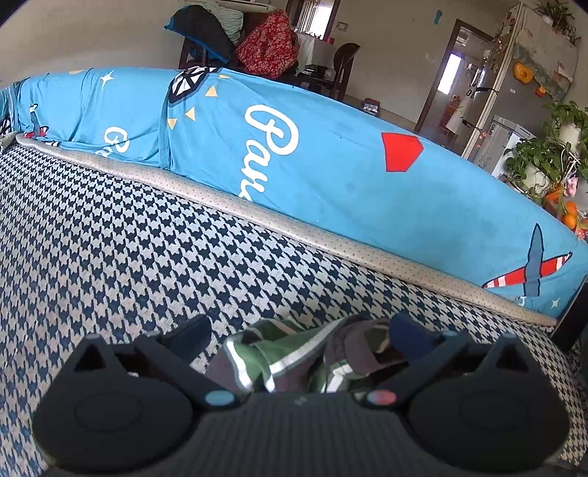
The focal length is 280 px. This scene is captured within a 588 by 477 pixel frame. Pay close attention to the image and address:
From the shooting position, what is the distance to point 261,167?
0.359m

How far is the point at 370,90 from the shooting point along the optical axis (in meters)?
3.386

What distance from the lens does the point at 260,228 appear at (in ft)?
1.179

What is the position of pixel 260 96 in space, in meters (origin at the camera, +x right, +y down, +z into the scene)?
(-0.054, -0.213, 0.326)

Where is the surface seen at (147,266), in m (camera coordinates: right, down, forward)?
(-0.170, 0.015, 0.271)

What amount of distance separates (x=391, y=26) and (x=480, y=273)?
411.7 centimetres

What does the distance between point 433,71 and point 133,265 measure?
4302mm

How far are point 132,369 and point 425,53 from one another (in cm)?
437.4

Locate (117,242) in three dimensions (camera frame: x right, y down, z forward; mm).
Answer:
(-224, -13, 281)

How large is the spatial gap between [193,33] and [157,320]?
1.888 metres

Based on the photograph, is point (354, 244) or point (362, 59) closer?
point (354, 244)

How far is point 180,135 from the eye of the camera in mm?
353

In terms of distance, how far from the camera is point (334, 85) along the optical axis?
208.1 centimetres

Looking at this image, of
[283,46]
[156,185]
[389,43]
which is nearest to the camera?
[156,185]

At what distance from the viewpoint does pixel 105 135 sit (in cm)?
37.7

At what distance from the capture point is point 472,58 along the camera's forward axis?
8.762 ft

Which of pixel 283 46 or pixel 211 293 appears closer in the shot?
pixel 211 293

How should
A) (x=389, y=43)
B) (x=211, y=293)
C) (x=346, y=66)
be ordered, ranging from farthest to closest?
(x=389, y=43) > (x=346, y=66) > (x=211, y=293)

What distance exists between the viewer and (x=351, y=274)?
337mm

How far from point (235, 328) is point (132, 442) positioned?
0.705 feet

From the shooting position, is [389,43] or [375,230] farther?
[389,43]

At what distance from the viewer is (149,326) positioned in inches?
8.92

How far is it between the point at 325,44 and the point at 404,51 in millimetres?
2076
